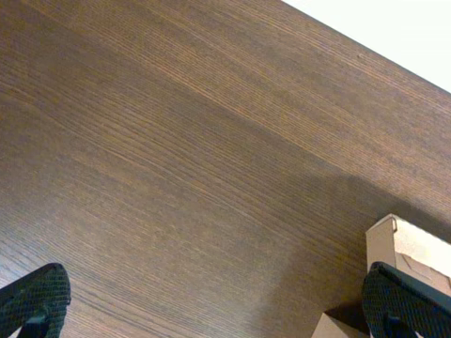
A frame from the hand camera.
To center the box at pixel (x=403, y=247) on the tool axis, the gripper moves 8in right and 6in down.
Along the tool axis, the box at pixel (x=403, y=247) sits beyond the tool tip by 8in.
